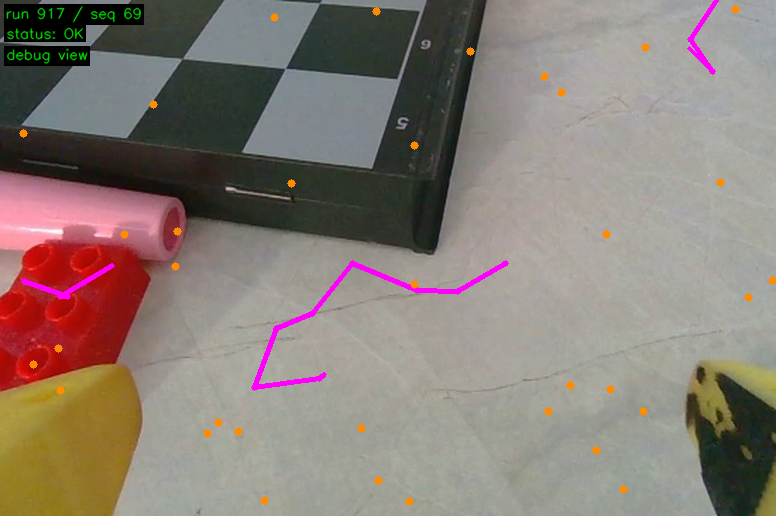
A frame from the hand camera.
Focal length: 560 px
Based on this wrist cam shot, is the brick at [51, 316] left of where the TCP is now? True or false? true
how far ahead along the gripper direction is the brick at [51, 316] The along-axis distance from the fingertips to the brick at [51, 316] works out to 5.3 centimeters.
